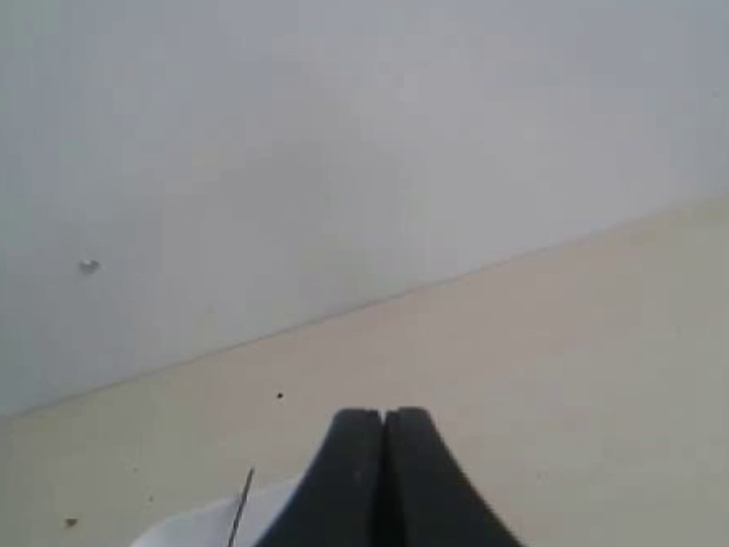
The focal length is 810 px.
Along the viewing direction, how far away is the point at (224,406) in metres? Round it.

0.67 meters.

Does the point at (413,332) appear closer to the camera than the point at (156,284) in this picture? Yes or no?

Yes.

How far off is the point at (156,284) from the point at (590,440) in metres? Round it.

0.44 meters.

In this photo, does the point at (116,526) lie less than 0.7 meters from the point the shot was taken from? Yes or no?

Yes.

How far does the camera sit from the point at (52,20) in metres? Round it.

0.64 meters.

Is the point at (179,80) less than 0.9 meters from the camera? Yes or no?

Yes.

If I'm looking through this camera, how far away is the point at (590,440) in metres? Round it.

0.46 meters.

